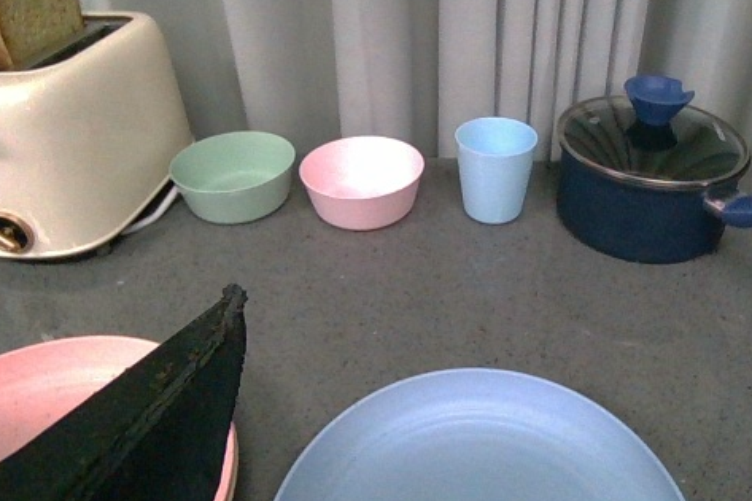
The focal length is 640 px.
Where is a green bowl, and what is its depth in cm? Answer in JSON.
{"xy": [231, 175], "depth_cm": 65.3}
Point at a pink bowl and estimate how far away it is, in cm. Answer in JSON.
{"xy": [363, 182], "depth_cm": 64.3}
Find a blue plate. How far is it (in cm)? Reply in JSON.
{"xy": [482, 471], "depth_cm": 37.4}
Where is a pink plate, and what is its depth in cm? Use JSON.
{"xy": [21, 407], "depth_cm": 39.6}
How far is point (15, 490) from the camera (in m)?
0.06
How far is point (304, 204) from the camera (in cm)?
62.2
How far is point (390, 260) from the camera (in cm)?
55.0
